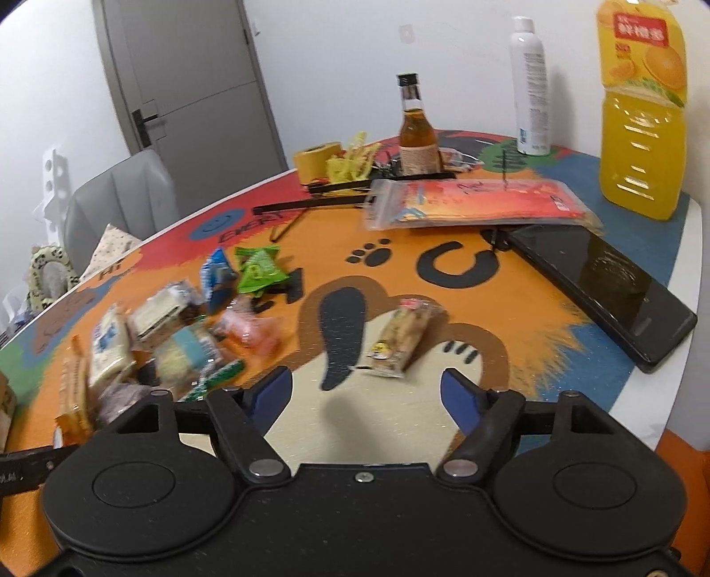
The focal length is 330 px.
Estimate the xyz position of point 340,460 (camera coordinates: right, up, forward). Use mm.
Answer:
(-12, -83, 152)

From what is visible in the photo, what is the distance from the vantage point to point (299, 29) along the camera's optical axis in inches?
40.68

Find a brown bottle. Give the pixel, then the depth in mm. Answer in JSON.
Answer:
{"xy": [414, 128], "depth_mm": 376}

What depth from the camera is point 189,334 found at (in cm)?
22.1

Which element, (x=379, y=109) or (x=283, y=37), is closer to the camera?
(x=379, y=109)

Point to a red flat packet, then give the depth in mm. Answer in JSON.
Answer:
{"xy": [470, 204], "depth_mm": 293}

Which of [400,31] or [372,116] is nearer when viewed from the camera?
[400,31]

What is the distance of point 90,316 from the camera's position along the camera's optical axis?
33.7cm

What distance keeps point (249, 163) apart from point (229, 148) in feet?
0.535

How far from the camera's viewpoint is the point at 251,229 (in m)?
0.409

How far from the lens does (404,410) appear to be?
0.169 meters

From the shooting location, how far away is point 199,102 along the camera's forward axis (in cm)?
151.1

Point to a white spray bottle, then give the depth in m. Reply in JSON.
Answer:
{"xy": [531, 89], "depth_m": 0.390}

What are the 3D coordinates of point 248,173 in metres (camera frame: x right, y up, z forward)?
(-0.714, 0.740, 1.877)

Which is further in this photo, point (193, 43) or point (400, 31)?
point (193, 43)

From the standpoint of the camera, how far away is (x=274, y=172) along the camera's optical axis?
1.960m

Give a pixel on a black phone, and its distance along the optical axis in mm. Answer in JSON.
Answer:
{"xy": [607, 284], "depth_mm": 190}

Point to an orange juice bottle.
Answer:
[639, 111]

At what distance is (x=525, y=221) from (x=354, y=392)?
204 millimetres

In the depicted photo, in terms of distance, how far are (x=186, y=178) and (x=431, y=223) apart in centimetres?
188.1

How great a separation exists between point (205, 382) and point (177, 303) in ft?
0.333

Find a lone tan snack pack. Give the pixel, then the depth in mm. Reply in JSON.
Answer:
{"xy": [402, 337], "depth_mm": 187}

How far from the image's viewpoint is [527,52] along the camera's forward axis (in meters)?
0.354
